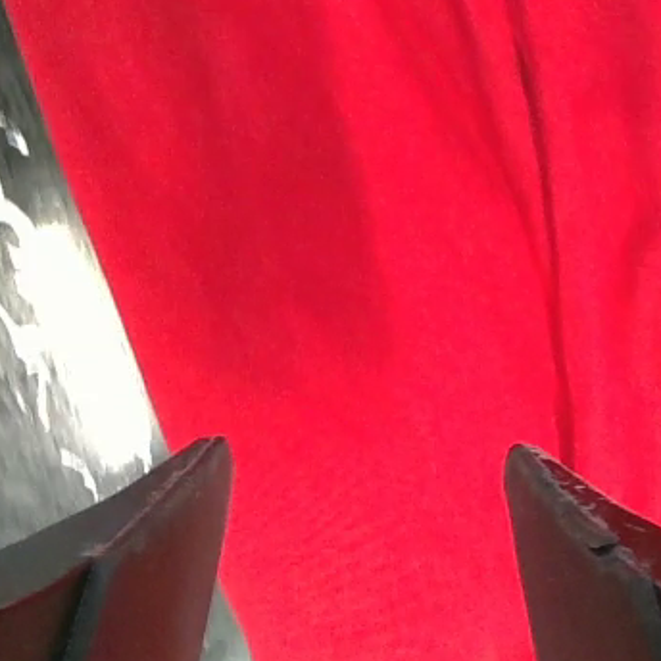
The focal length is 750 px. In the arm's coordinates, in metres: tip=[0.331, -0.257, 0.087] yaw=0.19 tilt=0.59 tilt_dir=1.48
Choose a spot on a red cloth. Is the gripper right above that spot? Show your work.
Red cloth: at (398, 256)
Where the gripper would land: (326, 366)
Gap right in the image ≈ 0.020 m
Gap up in the image ≈ 0.032 m
Image right, in the arm's axes = (cos(yaw), sin(yaw)) = (cos(0.19), sin(0.19)) = (0.982, 0.189)
Image up, in the arm's axes = (-sin(yaw), cos(yaw)) = (-0.189, 0.982)
Move = gap right × image right + gap up × image up = 0.020 × (0.982, 0.189) + 0.032 × (-0.189, 0.982) = (0.014, 0.035) m
Goal = tip + move = (0.331, -0.257) + (0.014, 0.035) = (0.345, -0.222) m
Length of the move = √(0.014² + 0.035²) = 0.038 m
Lined up (within 0.02 m)? 0.038 ≥ 0.02, so no
